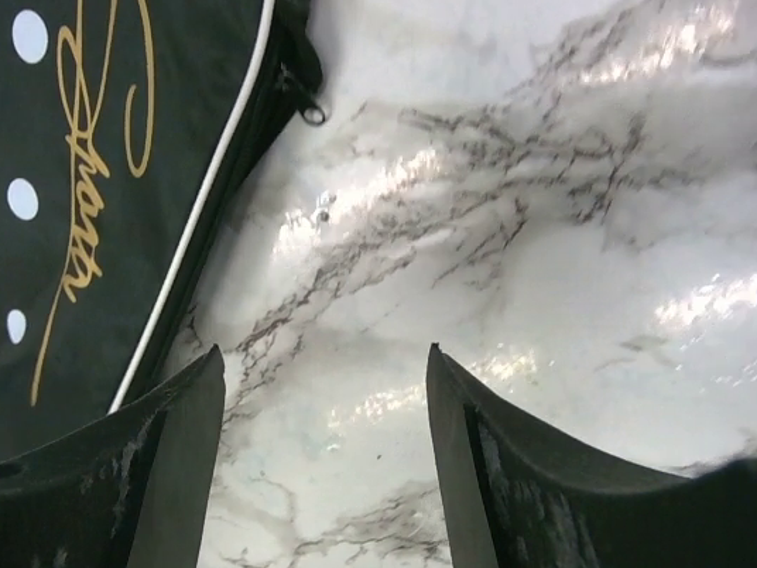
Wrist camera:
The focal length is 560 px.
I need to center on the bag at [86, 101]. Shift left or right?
Should be left.
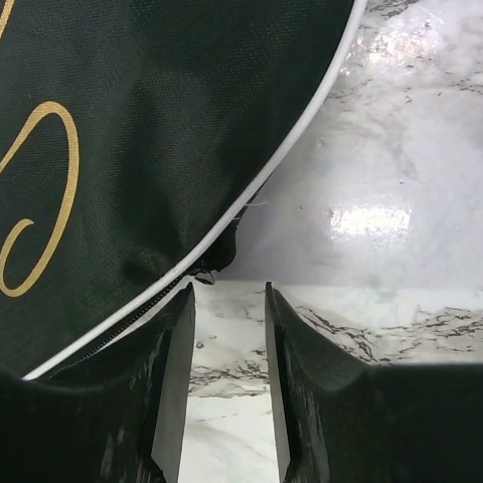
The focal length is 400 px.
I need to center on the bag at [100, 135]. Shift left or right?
Should be left.
